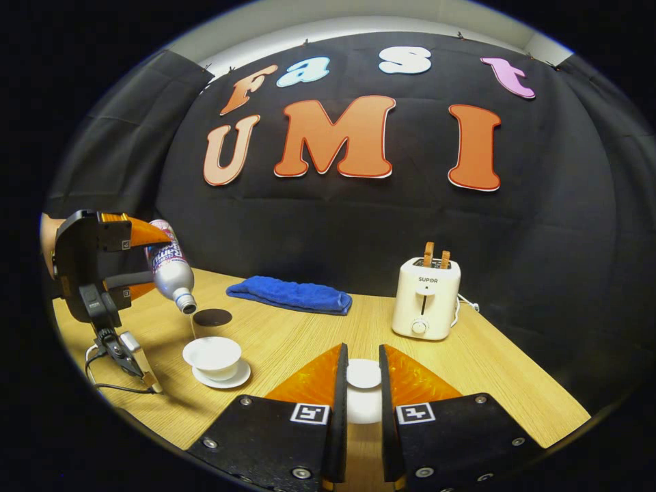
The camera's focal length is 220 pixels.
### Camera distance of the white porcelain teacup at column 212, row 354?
It's 23.5 cm away.

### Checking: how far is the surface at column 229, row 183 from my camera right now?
It's roughly 78.5 cm from the lens.

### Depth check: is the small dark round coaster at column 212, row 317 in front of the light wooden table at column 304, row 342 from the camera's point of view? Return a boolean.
False

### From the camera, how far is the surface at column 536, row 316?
Maybe 41.5 cm.

